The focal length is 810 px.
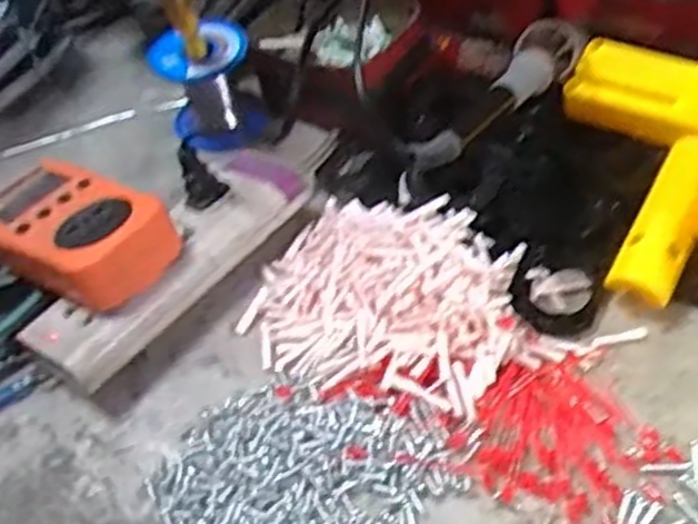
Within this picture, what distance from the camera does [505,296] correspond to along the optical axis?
0.435 metres

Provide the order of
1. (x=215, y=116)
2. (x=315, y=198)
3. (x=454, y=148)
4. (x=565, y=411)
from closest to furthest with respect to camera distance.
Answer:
(x=454, y=148)
(x=565, y=411)
(x=315, y=198)
(x=215, y=116)

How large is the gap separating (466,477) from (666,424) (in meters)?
0.102

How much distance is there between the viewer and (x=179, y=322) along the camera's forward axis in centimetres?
45.2

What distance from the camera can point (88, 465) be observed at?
412mm

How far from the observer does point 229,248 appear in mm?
465

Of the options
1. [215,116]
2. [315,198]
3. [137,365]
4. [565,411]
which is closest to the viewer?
[565,411]

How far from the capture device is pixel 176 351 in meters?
0.449

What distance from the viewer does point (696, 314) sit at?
0.424 meters

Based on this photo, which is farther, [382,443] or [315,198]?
[315,198]

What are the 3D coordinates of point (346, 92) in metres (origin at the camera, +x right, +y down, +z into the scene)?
(-0.002, -0.107, 0.510)

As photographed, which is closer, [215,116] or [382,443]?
[382,443]

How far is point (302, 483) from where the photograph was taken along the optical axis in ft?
1.263

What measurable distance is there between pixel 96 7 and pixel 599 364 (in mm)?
473

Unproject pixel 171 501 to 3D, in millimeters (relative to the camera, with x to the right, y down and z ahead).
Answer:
(-83, 113, 390)

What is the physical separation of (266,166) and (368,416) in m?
0.177

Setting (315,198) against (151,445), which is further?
(315,198)

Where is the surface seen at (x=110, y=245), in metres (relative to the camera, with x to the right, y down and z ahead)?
(-0.117, -0.008, 0.405)

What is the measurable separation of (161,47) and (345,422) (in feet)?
0.947

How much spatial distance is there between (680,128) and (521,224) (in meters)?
0.102

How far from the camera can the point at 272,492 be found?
38.2 cm

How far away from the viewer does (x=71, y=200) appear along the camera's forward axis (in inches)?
17.70

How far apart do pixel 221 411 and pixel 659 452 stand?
0.710 feet
